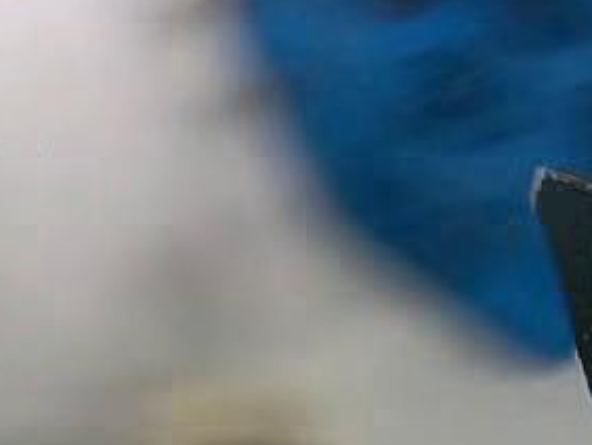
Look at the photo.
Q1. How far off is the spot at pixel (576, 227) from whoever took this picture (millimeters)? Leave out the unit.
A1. 99

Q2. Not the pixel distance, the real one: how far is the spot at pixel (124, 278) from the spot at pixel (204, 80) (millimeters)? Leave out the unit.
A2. 65

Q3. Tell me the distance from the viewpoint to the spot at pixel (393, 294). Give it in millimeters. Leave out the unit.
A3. 194

